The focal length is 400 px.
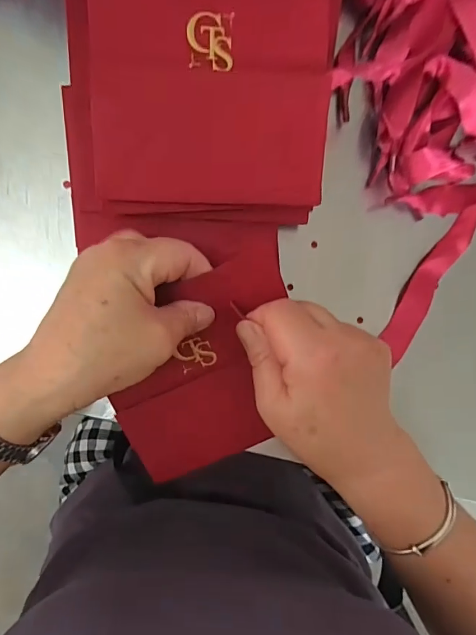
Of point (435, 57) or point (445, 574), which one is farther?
point (435, 57)

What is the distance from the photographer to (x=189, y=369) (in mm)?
275

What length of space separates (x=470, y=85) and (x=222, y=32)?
0.16 metres

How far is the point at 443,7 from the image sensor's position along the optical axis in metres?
0.29

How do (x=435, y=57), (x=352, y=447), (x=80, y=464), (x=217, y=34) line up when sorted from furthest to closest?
(x=80, y=464)
(x=435, y=57)
(x=217, y=34)
(x=352, y=447)

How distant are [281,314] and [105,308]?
3.72 inches

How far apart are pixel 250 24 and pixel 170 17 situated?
4.7cm

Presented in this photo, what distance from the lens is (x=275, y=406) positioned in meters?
0.23

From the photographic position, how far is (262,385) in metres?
0.23

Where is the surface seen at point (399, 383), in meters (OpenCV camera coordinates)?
(0.209, 0.093, 0.543)

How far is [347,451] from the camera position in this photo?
22.3 centimetres

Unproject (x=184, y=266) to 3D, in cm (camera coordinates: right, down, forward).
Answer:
(-3.0, -2.6, 22.3)

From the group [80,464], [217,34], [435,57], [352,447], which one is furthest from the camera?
[80,464]

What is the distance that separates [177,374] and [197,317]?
0.173ft

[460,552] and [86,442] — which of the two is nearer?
[460,552]

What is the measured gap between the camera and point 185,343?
26.7cm

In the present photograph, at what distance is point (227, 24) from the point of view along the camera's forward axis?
260 millimetres

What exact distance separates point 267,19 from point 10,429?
27.3cm

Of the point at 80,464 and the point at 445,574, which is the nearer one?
the point at 445,574

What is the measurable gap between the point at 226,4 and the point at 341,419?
24.7 cm

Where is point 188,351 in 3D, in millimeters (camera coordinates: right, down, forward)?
(-35, 26, 270)

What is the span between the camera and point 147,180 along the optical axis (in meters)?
0.27

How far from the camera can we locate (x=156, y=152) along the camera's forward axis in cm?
26.6
